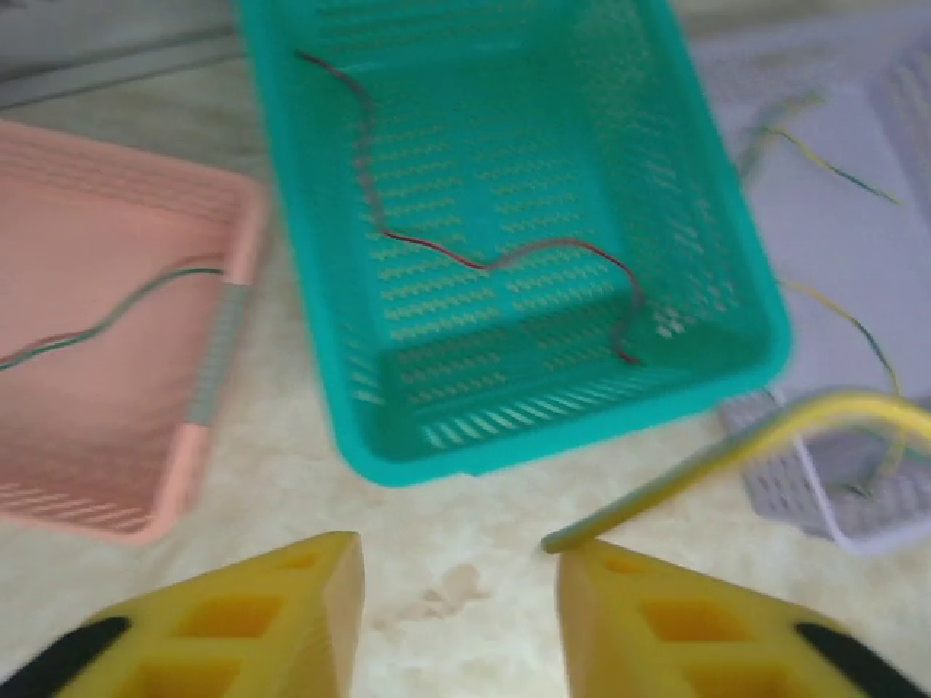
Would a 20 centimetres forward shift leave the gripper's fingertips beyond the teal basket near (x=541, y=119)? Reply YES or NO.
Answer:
NO
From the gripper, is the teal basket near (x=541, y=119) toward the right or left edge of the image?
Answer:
Right
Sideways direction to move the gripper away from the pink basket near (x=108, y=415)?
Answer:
Right
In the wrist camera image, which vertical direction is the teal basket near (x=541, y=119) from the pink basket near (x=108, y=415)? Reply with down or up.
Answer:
Up
